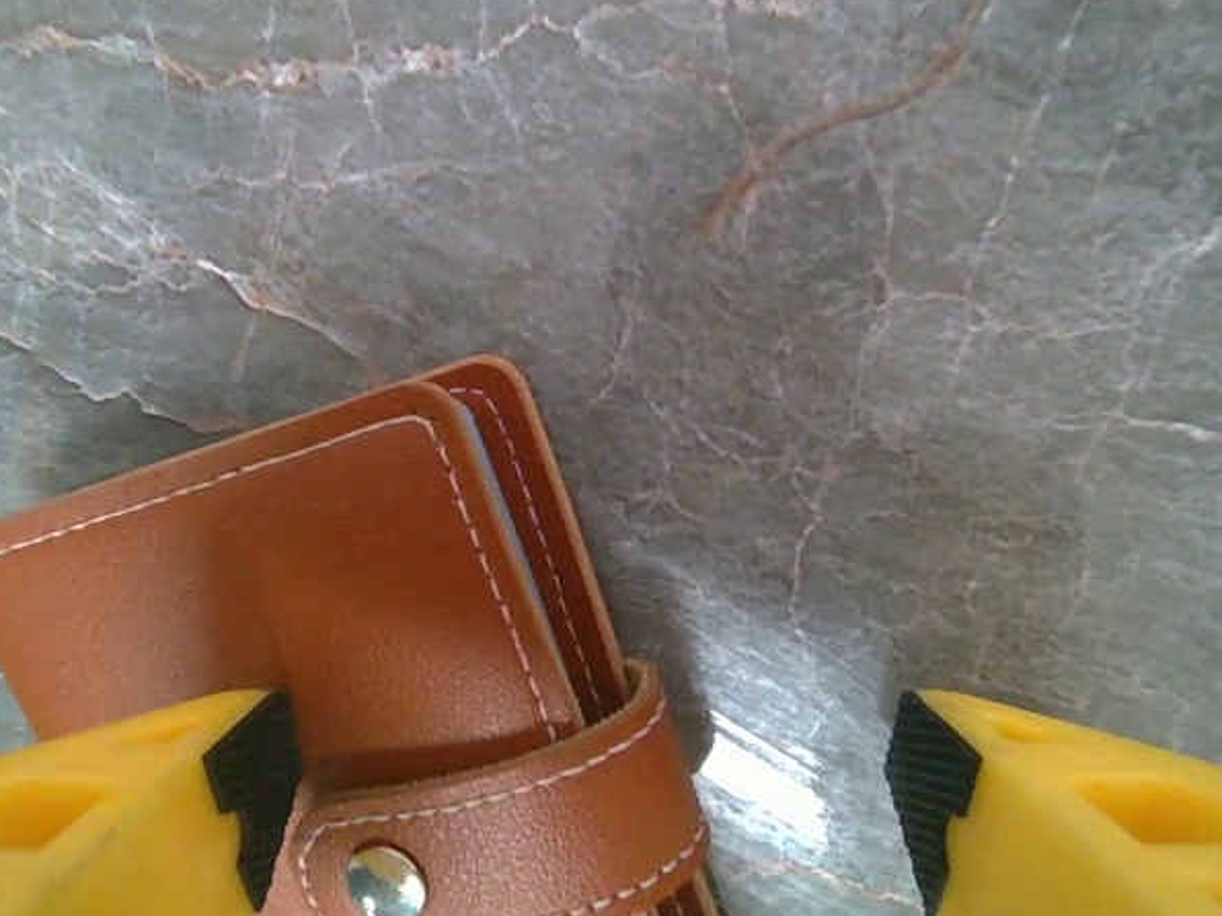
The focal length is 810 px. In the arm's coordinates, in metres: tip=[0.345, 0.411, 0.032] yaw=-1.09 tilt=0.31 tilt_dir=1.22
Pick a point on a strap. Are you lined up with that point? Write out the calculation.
Strap: pixel (520, 791)
Spot straight below the gripper: (592, 726)
Offset right in the image: about -0.005 m
Offset up in the image: about -0.001 m
Image right, in the arm's axes = (cos(yaw), sin(yaw)) = (cos(-1.09), sin(-1.09)) = (0.462, -0.887)
Image up, in the arm's axes = (-sin(yaw), cos(yaw)) = (0.887, 0.462)
Move = offset right * image right + offset up * image up = -0.005 * (0.462, -0.887) + (-0.001) * (0.887, 0.462) = (-0.003, 0.004) m
New position = tip + move = (0.345, 0.411) + (-0.003, 0.004) = (0.342, 0.415) m
Distance to move = sqrt((-0.003)^2 + 0.004^2) = 0.005 m
Lined up (within 0.02 m)? 0.005 < 0.02, so yes
